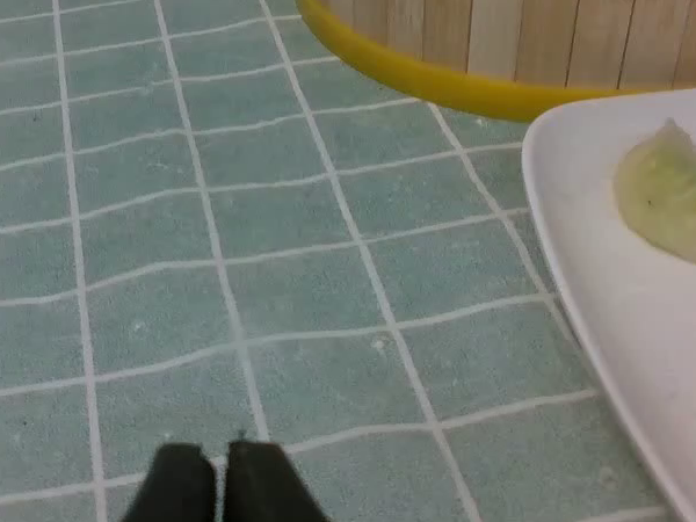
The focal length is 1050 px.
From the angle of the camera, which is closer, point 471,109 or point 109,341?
point 109,341

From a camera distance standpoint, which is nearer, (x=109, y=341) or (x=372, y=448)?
(x=372, y=448)

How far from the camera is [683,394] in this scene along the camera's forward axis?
299 mm

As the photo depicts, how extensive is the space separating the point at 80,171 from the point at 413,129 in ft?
0.416

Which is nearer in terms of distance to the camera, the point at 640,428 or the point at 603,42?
the point at 640,428

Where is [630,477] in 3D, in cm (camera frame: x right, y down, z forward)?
(7.2, 5.6, 28.4)

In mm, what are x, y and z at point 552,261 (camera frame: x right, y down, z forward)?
(58, 0, 313)

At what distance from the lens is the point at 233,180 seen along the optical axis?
1.249 ft

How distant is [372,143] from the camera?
0.397 m

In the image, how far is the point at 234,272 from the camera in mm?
343

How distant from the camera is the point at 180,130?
0.404 metres

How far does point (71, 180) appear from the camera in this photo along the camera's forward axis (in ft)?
1.253

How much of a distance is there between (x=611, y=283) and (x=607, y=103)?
71mm

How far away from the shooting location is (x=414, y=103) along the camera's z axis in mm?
415

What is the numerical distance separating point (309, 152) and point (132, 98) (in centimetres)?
8.4

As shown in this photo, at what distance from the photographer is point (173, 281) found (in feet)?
1.114

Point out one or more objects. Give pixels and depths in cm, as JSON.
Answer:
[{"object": "basket", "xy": [493, 26], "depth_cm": 38.4}]

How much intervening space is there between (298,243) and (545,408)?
0.327 feet
